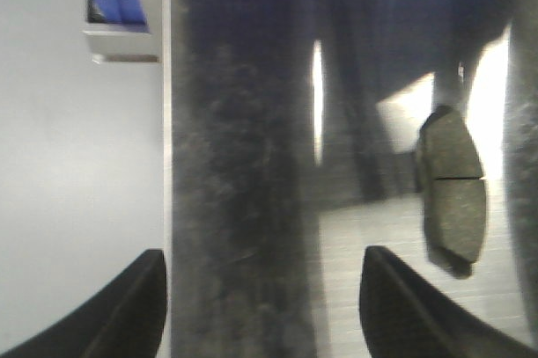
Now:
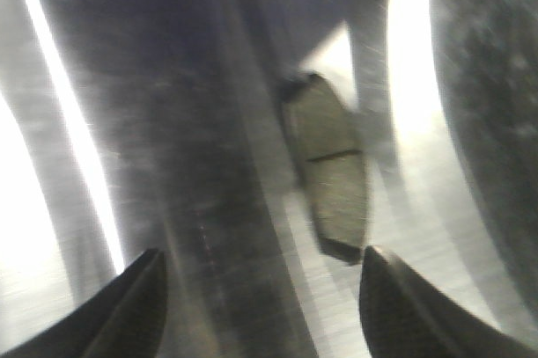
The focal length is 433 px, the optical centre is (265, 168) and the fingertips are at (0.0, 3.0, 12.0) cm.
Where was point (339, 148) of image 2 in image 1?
[466, 173]
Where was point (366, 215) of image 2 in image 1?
[483, 236]
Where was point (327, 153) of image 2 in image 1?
[454, 176]
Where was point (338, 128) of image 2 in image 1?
[466, 157]
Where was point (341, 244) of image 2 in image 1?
[455, 257]
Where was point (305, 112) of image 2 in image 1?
[439, 137]
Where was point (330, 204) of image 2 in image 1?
[450, 219]
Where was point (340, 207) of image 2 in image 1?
[459, 223]
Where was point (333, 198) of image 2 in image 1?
[454, 214]
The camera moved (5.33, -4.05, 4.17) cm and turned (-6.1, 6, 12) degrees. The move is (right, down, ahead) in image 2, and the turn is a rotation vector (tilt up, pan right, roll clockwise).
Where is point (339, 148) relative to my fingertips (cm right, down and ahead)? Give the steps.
In image 1: (466, 173)
Lens distortion: small
Corrected for the turn = (466, 173) rotated by (6.1, -6, -12) degrees = (407, 92)
Parallax in x = 407 − 339 = 68 px
Pixels from centre = 407 − 265 = 142 px
Depth = (focal length × move right − pixels from centre × move ahead) ÷ parallax = (433 × 5.33 − 142 × 4.17) ÷ 68 = (2307.89 − 592.14) ÷ 68 = 1715.75 ÷ 68 = 25.2 cm
Right of the camera = (x − centre x) × depth ÷ focal length = (339 − 265) × 25.2 ÷ 433 = 4.3 cm
Down from the camera = (y − centre y) × depth ÷ focal length = (148 − 168) × 25.2 ÷ 433 = -1.2 cm
From the fingertips = (right, down, depth) − fingertips = (4.3, -1.2, 25.2) − (0.0, 3.0, 12.0) = (4.3, -4.2, 13.2) cm
Would closing now pinch that exact spot? no
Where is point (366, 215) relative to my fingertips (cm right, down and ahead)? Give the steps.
In image 1: (483, 236)
Lens distortion: small
Corrected for the turn = (483, 236) rotated by (6.1, -6, -12) degrees = (432, 148)
Parallax in y = 148 − 215 = -67 px
Pixels from centre = 148 − 168 = -20 px
Depth = (focal length × move down − pixels from centre × move ahead) ÷ parallax = (433 × (-4.05) − (-20) × 4.17) ÷ (-67) = (-1753.65 − (-83.4)) ÷ (-67) = -1670.25 ÷ (-67) = 24.9 cm
Right of the camera = (x − centre x) × depth ÷ focal length = (366 − 265) × 24.9 ÷ 433 = 5.8 cm
Down from the camera = (y − centre y) × depth ÷ focal length = (215 − 168) × 24.9 ÷ 433 = 2.7 cm
From the fingertips = (right, down, depth) − fingertips = (5.8, 2.7, 24.9) − (0.0, 3.0, 12.0) = (5.8, -0.3, 12.9) cm
Would closing now pinch that exact spot? no
